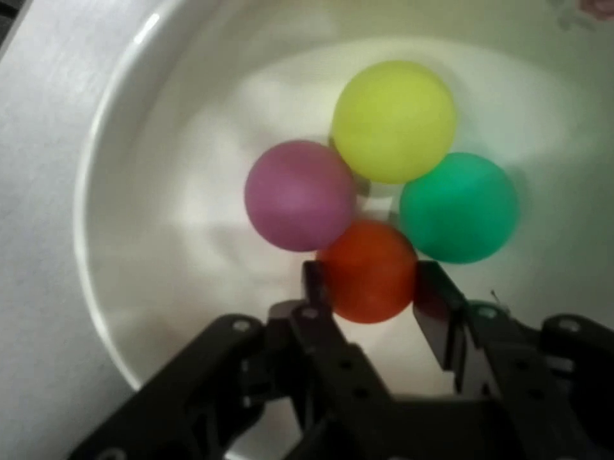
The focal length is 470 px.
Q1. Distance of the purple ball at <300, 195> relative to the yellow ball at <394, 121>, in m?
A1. I'd say 0.04 m.

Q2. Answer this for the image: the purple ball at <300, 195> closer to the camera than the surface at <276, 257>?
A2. Yes.

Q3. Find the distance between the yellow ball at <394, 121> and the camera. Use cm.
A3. About 15 cm from the camera.

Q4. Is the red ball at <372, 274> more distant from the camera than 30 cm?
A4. No.

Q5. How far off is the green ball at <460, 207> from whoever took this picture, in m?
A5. Roughly 0.16 m.

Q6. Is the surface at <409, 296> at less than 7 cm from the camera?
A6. No.

